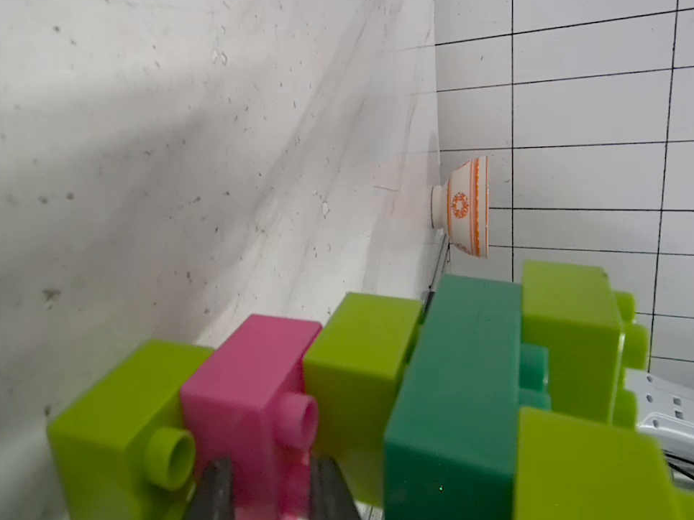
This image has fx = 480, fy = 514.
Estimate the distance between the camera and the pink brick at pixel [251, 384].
9.3 cm
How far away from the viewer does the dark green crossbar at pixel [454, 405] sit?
8.9 cm
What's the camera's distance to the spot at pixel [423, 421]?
8.6 cm
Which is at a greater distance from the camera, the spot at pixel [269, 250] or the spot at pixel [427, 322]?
the spot at pixel [269, 250]
